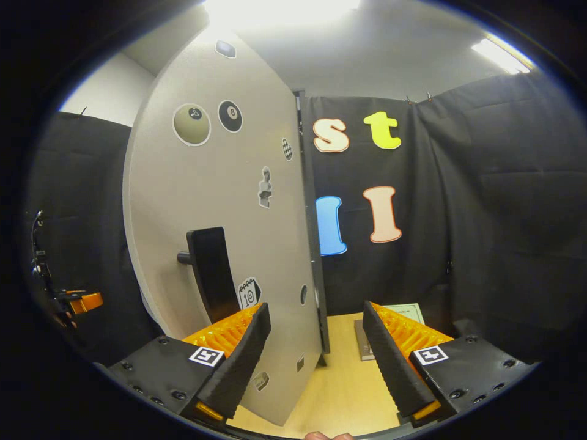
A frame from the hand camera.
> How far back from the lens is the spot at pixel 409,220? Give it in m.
~0.868m.
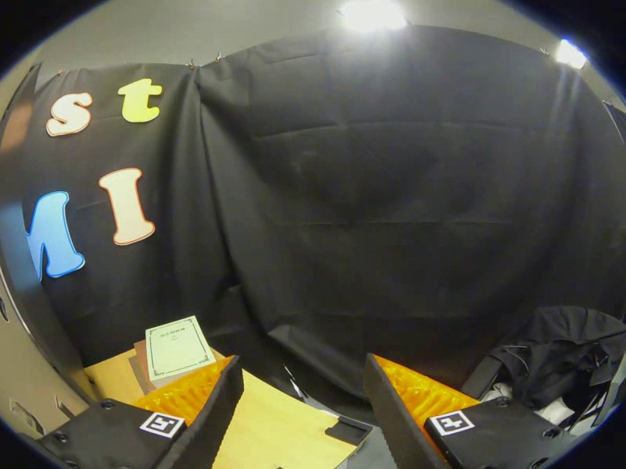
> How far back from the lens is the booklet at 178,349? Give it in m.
~0.463m.
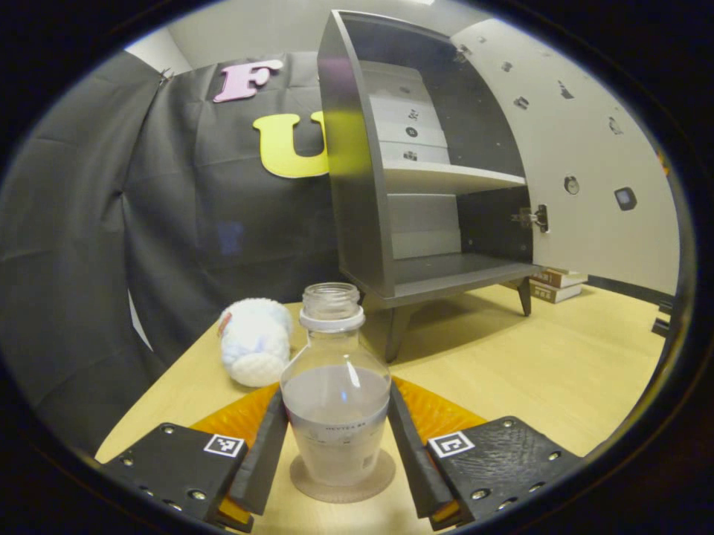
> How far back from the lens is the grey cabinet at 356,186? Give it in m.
~0.367m.
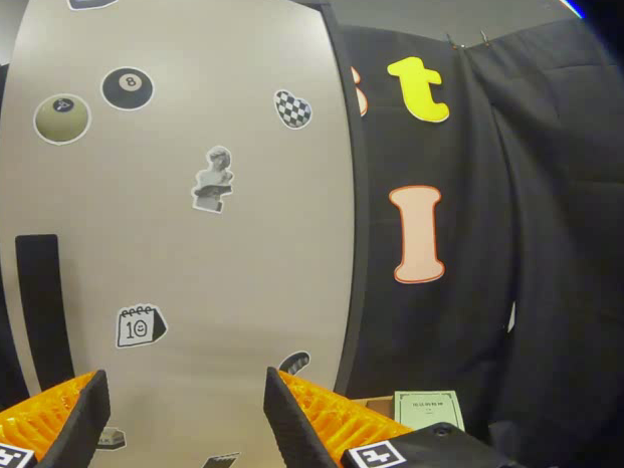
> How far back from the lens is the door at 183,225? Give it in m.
~0.259m.
